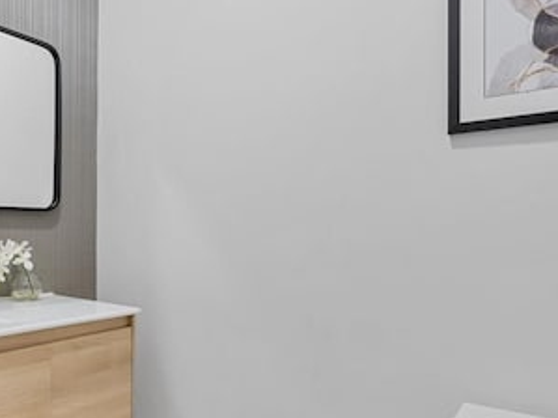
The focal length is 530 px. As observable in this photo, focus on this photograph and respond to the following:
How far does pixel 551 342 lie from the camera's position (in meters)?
1.29

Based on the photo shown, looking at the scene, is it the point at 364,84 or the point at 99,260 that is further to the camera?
the point at 99,260

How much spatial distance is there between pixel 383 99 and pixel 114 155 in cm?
105

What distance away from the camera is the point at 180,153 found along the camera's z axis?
6.08ft

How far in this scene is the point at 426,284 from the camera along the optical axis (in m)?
1.42

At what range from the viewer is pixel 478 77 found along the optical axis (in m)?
1.40

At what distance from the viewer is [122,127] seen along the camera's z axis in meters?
2.02

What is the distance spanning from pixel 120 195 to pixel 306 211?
0.81 meters

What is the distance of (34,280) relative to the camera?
1.71 meters

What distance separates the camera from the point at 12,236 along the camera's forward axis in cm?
173

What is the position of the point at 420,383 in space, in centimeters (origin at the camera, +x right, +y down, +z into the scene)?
(34, 45, 141)

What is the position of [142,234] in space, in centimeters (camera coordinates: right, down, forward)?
(-52, 10, 193)

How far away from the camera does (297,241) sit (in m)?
1.60

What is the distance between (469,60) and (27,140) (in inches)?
55.0

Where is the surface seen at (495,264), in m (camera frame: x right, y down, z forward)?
(0.48, 0.13, 1.36)

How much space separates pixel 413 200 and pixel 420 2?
498mm

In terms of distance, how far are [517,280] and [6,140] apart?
1577 millimetres

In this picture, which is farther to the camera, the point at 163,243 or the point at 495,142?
the point at 163,243

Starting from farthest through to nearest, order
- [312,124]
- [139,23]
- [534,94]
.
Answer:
[139,23] > [312,124] > [534,94]

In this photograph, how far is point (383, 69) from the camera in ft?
4.98

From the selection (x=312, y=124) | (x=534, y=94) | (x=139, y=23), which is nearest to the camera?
(x=534, y=94)

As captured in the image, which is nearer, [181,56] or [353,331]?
[353,331]

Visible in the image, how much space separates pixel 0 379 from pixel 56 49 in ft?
4.19
